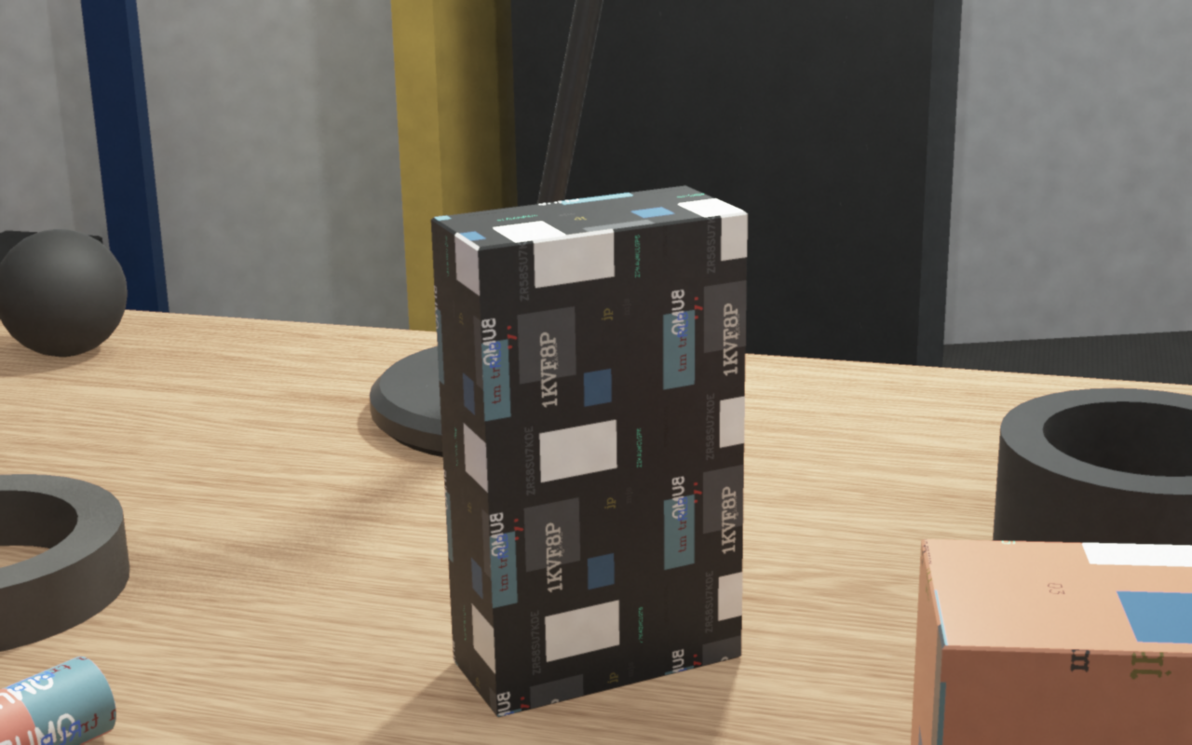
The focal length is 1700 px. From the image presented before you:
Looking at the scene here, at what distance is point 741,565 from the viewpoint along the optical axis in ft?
1.87

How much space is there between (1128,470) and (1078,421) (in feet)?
0.10

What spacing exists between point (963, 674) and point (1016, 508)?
0.678 feet

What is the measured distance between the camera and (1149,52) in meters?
3.18

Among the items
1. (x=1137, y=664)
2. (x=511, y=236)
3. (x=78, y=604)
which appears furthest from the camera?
(x=78, y=604)

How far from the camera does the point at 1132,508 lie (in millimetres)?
592

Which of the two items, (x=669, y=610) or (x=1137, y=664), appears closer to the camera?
(x=1137, y=664)

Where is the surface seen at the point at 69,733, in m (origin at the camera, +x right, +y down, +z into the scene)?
(-0.161, 0.110, 0.520)

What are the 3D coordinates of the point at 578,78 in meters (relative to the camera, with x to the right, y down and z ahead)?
(-0.008, -0.129, 0.747)

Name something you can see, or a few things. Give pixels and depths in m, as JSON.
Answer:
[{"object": "ball", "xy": [61, 292], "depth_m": 0.858}]

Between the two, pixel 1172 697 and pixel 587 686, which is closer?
pixel 1172 697

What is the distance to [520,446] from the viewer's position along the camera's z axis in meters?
0.52

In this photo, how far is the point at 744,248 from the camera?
532 mm

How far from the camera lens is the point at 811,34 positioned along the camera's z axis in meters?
2.10

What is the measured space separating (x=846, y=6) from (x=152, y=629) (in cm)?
163.3

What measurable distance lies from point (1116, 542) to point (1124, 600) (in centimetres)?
15.1

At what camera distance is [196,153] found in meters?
3.03

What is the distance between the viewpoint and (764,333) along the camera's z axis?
88.39 inches
